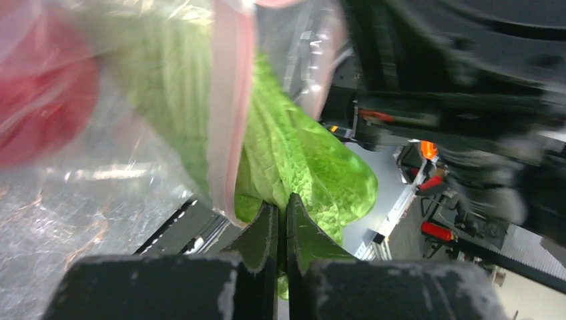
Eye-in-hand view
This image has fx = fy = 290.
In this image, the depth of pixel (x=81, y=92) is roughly 247 mm.
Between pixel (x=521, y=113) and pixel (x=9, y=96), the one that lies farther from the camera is pixel (x=9, y=96).
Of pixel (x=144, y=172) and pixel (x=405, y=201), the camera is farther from pixel (x=405, y=201).
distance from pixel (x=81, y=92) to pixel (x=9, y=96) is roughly 46 mm
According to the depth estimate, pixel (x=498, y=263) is 3415 mm from the camera.
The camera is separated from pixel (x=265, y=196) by 126 mm.
